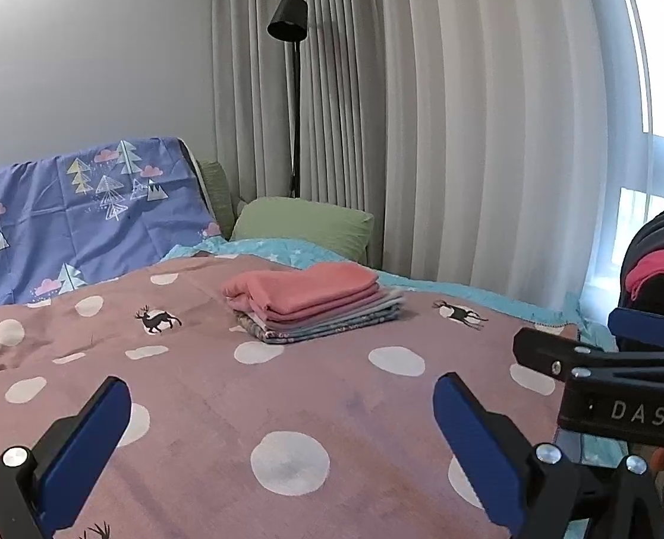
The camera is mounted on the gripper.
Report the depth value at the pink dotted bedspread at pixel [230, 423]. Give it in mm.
About 321 millimeters.
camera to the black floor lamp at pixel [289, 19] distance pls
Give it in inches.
It's about 35.6 inches away.
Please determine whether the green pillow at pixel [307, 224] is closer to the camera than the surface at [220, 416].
No.
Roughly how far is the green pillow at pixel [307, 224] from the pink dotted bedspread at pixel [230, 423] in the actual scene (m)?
Estimated: 0.826 meters.
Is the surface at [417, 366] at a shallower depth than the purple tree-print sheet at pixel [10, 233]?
Yes.
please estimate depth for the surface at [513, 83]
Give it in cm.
That's 80.5 centimeters.
